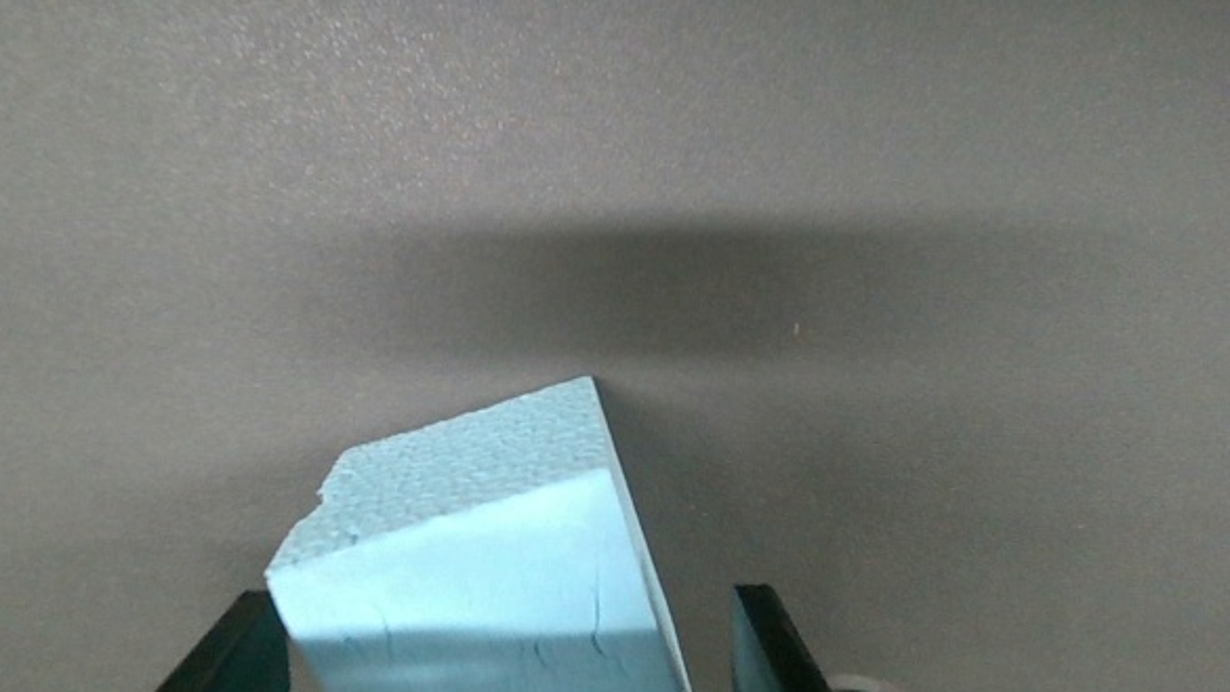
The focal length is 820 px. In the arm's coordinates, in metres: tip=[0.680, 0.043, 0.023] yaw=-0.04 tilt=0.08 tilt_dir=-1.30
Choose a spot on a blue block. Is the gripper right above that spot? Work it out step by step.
Blue block: at (497, 646)
Going straight down, the gripper lands at: (512, 645)
Error right in the image ≈ -0.001 m
Error up in the image ≈ 0.021 m
Image right, in the arm's axes = (cos(yaw), sin(yaw)) = (cos(-0.04), sin(-0.04)) = (0.999, -0.040)
Image up, in the arm's axes = (-sin(yaw), cos(yaw)) = (0.040, 0.999)
Move = error right × image right + error up × image up = -0.001 × (0.999, -0.040) + 0.021 × (0.040, 0.999) = (0.000, 0.021) m
Goal = tip + move = (0.680, 0.043) + (0.000, 0.021) = (0.680, 0.064) m
Distance to move = √(0.000² + 0.021²) = 0.021 m
Lined up (within 0.02 m)? 0.021 ≥ 0.02, so no
